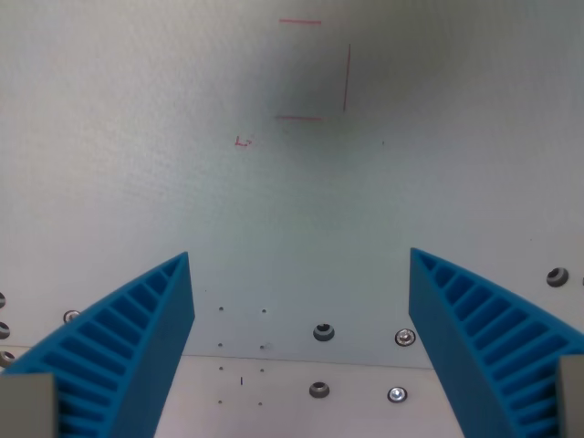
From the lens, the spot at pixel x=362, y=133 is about 12.3 in away.
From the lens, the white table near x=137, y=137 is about 12.3 in away.
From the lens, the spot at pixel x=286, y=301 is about 14.2 in away.
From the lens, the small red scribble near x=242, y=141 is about 12.4 in away.
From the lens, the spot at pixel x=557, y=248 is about 13.6 in away.
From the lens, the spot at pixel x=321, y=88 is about 11.9 in away.
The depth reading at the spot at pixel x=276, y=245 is 13.5 in.
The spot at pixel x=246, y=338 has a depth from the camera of 14.6 in.
